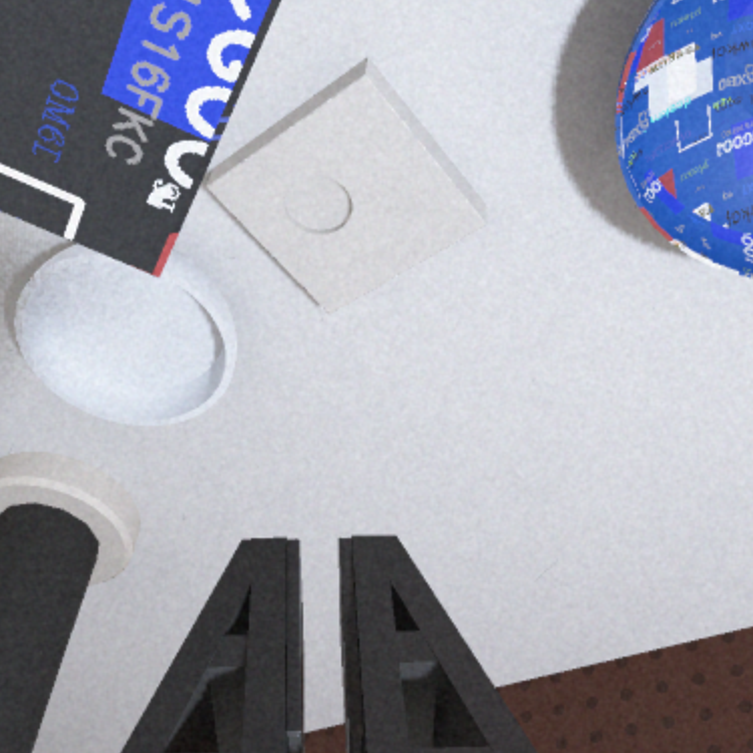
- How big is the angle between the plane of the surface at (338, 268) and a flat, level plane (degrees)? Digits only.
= 0
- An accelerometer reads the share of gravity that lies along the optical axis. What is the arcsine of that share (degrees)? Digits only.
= 48
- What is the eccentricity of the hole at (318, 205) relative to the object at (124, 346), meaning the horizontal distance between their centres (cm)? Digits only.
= 10.7
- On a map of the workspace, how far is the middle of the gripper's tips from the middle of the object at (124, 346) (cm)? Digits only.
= 20.9
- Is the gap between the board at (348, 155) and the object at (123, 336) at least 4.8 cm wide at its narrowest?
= no
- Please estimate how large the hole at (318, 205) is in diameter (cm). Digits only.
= 2.6
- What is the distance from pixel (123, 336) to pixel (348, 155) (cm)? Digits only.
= 14.1
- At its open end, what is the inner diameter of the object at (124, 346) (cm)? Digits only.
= 8.7
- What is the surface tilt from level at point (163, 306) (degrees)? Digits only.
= 0
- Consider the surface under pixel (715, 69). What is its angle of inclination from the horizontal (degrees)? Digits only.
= 25
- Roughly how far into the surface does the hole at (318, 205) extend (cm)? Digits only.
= 0.3
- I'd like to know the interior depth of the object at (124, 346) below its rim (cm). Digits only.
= 1.7
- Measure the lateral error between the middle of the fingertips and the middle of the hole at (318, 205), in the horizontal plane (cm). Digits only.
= 11.2
